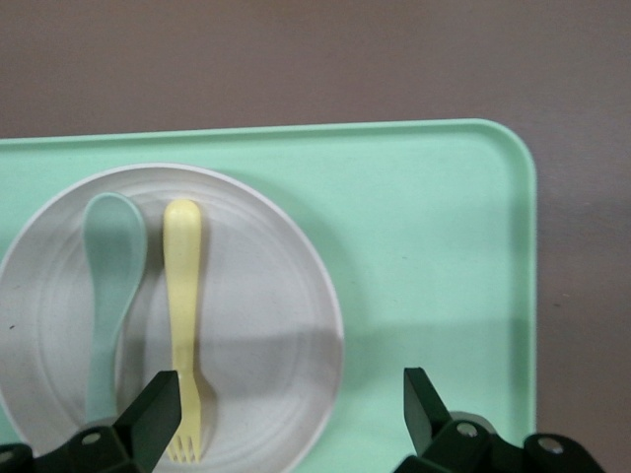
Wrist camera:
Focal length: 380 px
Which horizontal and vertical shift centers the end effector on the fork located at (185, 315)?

65 millimetres to the left, 8 millimetres up.

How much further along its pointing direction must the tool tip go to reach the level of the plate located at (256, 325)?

65 millimetres.

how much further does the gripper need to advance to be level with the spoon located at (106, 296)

56 millimetres.

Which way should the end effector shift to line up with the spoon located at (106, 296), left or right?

Left.

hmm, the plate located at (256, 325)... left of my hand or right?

Left.

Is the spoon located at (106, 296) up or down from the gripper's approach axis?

Up.

